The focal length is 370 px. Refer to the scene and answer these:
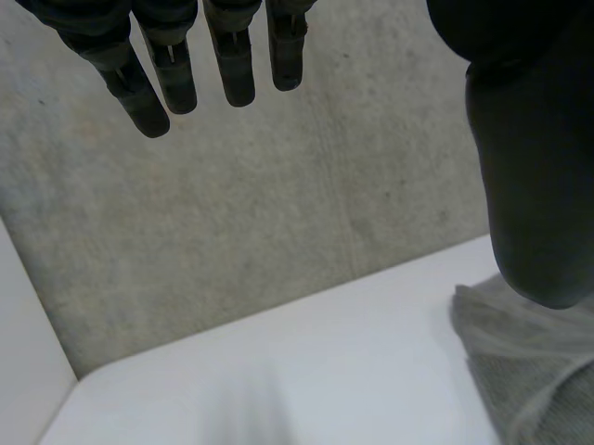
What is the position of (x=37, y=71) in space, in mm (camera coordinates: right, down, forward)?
(-413, -245, 573)

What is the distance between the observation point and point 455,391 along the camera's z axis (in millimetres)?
414

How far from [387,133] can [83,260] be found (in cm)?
60.5

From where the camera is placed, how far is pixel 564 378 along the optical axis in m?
0.343

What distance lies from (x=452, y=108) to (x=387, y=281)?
0.368 meters

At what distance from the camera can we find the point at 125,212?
0.635m

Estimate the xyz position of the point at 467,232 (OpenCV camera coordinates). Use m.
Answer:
(0.365, 0.014, 0.782)

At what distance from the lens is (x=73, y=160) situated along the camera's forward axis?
604 millimetres

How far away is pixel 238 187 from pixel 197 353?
302mm

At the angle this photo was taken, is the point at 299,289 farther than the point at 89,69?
Yes

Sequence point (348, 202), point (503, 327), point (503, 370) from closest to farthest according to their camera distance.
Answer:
1. point (503, 370)
2. point (503, 327)
3. point (348, 202)

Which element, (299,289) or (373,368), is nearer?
(373,368)

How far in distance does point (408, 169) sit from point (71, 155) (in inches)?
24.08

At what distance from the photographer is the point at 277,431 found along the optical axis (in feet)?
1.407

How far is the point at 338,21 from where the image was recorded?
649 mm

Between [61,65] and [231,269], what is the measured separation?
43.9cm

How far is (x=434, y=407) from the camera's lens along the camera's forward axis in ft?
1.314

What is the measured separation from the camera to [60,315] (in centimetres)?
64.3

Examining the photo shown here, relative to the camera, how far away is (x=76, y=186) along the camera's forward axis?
61.2 centimetres

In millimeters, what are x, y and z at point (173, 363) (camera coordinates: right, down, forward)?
(-214, 238, 623)

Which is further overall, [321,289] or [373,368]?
[321,289]

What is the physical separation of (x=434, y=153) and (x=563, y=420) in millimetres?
525

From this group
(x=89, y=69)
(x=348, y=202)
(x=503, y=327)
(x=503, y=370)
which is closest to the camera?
(x=503, y=370)
